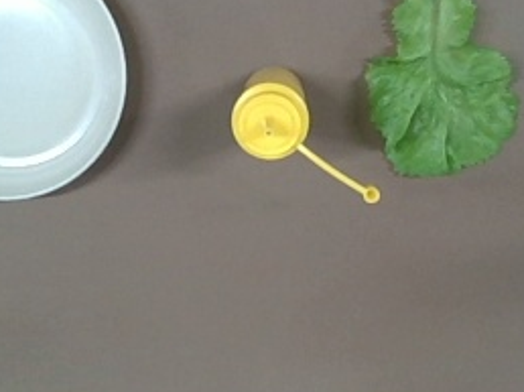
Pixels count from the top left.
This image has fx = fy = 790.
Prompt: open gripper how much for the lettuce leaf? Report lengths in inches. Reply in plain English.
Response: About 3.7 inches across.

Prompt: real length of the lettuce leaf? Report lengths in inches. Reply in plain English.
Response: close to 5.5 inches

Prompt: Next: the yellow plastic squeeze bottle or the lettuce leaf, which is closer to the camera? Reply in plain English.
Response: It's the yellow plastic squeeze bottle.

